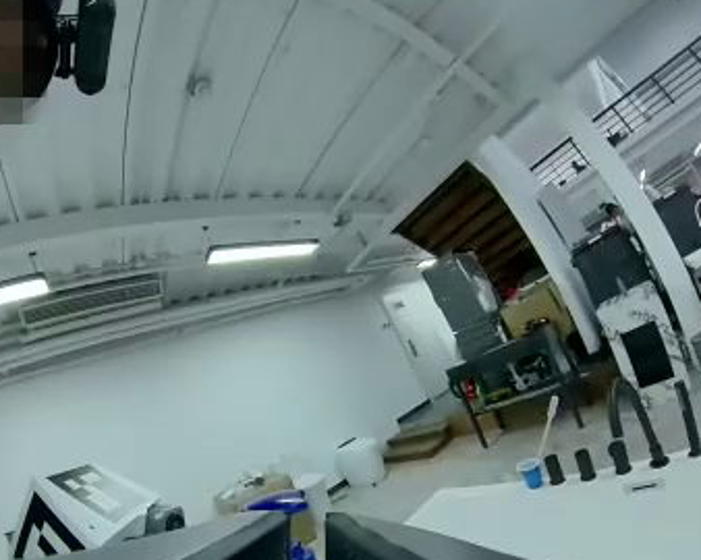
Q: Can you see whether the point at (x=511, y=110) or the point at (x=546, y=453) is farther from the camera?
A: The point at (x=511, y=110)
Q: Is it the case that the point at (x=177, y=158) lies farther from the camera than the point at (x=366, y=86)?
A: Nope
Q: Tell me if the point at (x=320, y=67) is beyond 4m from the camera.
A: Nope
Q: The point at (x=372, y=177) is how far from the camera? (Unit: m)
A: 3.38m
Q: Quick check: how far is the point at (x=366, y=86) from the point at (x=546, y=453)? (Unit: m)
A: 3.03m
Q: Distance of the point at (x=260, y=343) from the lens? (Unit: m)
A: 3.84m
Q: Straight-line distance, the point at (x=372, y=177) to the point at (x=511, y=110)? (Unit: m)
A: 1.50m
